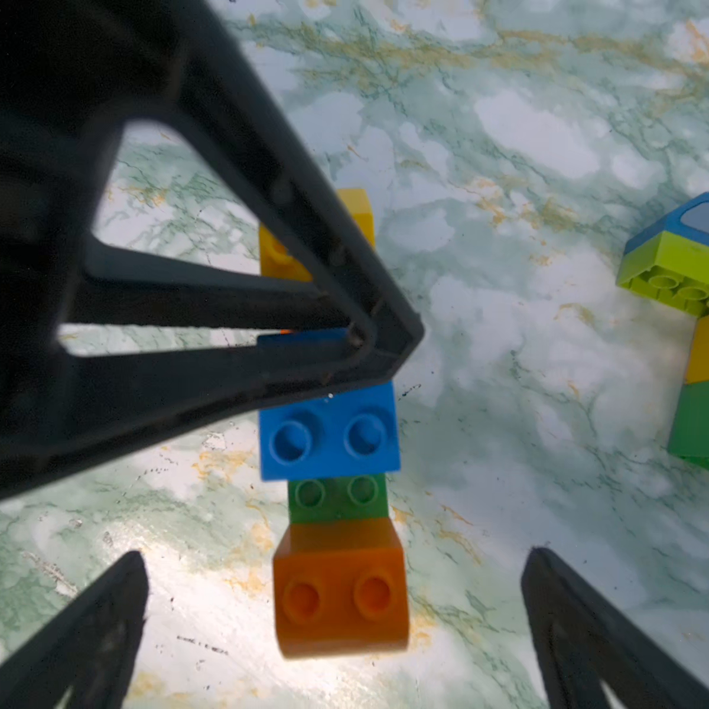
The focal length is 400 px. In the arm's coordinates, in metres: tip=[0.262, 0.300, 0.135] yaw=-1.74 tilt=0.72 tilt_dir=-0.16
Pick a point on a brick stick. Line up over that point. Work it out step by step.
Brick stick: at (329, 435)
Spot straight below the gripper: (327, 572)
Offset right in the picture ≈ 0.000 m
Offset up in the picture ≈ 0.029 m
Picture right, in the arm's axes = (cos(yaw), sin(yaw)) = (cos(-1.74), sin(-1.74)) = (-0.168, -0.986)
Picture up, in the arm's axes = (-sin(yaw), cos(yaw)) = (0.986, -0.168)
Move = offset right × picture right + offset up × picture up = 0.000 × (-0.168, -0.986) + 0.029 × (0.986, -0.168) = (0.029, -0.005) m
New position = tip + move = (0.262, 0.300) + (0.029, -0.005) = (0.291, 0.295) m
Distance to move = √(0.029² + (-0.005)²) = 0.029 m
Lined up already (within 0.02 m)? 0.029 ≥ 0.02, so no
